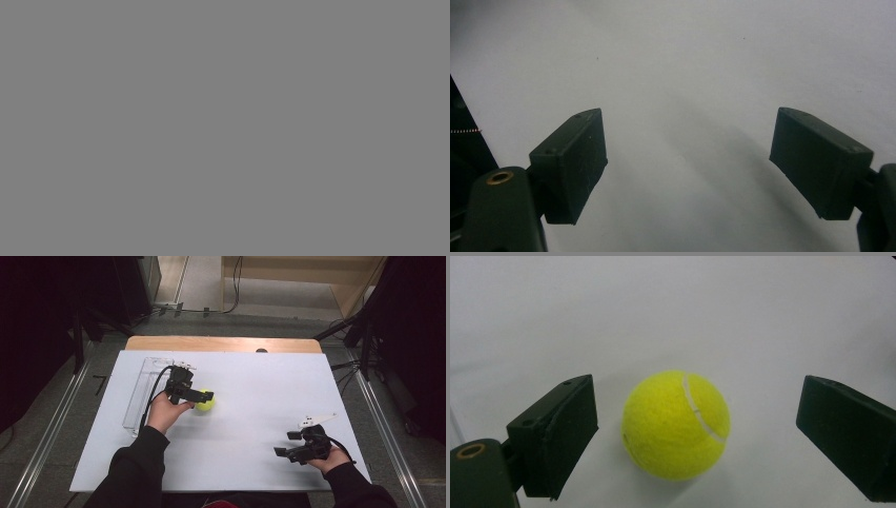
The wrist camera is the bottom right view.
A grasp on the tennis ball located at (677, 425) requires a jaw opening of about 6.1 centimeters.
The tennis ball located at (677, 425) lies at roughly 11.4 centimeters from the camera.
